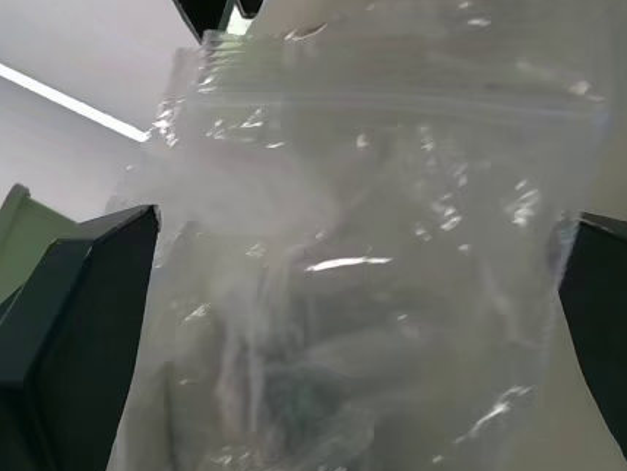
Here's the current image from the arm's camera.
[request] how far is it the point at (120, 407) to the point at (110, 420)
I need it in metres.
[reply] approx. 0.004 m
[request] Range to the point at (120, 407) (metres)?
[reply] approx. 0.084 m
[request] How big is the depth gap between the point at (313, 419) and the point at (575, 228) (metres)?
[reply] approx. 0.034 m
